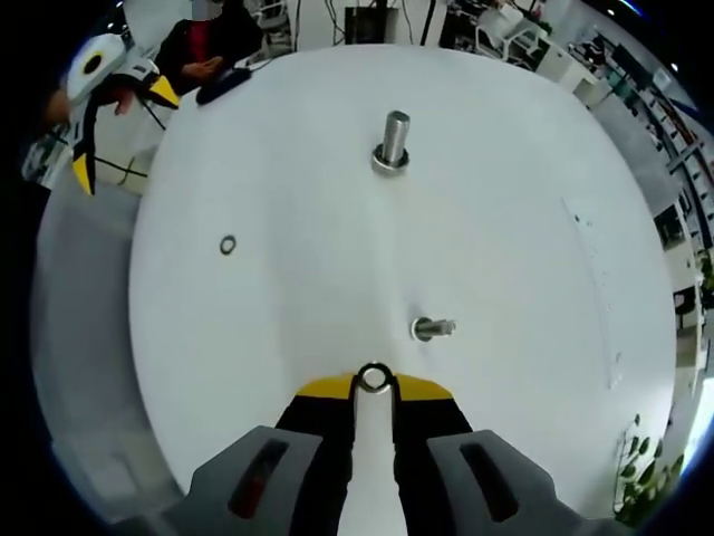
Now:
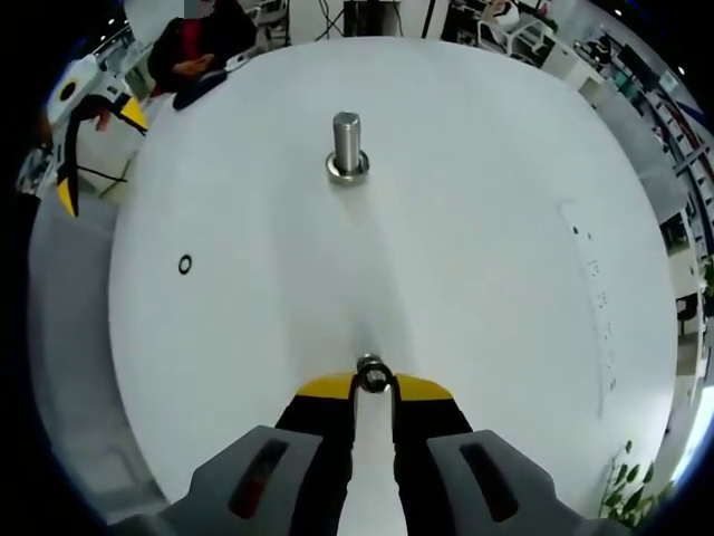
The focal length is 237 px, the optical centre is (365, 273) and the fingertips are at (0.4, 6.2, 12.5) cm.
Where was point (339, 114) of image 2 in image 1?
[393, 112]
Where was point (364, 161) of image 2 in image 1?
[404, 155]
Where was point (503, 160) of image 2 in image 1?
[514, 160]
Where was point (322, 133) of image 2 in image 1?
[358, 131]
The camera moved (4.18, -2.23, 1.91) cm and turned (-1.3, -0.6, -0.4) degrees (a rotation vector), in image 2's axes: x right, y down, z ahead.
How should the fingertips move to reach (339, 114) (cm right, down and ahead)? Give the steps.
In image 1: (393, 112)
Lens distortion: too large to triangulate
Estimated depth ≈ 13.6 cm
Right of the camera ≈ -1.8 cm
Down from the camera ≈ -10.9 cm
Offset = (right, down, depth) − fingertips = (-1.8, -10.9, 13.6) − (0.4, 6.2, 12.5) = (-2.2, -17.1, 1.1) cm
If I closed now, would that point be between the fingertips? no
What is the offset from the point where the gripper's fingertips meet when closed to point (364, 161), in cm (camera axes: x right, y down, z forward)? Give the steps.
In image 1: (404, 155)
Lens distortion: too large to triangulate
Estimated depth ≈ 18.3 cm
Right of the camera ≈ -0.1 cm
Down from the camera ≈ -9.4 cm
Offset = (right, down, depth) − fingertips = (-0.1, -9.4, 18.3) − (0.4, 6.2, 12.5) = (-0.5, -15.6, 5.8) cm
If I closed now, would that point be between the fingertips? no
